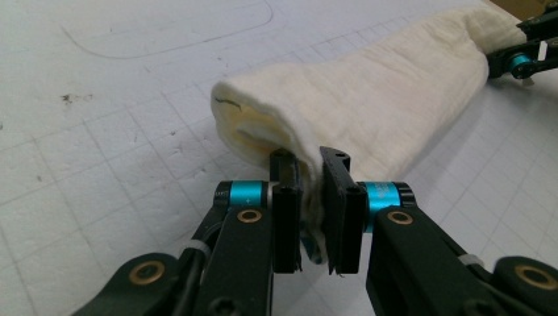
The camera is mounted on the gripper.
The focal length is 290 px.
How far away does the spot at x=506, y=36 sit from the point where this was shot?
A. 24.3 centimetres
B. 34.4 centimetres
A
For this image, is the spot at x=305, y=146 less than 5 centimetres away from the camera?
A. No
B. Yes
A
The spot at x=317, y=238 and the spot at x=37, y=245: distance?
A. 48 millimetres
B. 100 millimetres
B
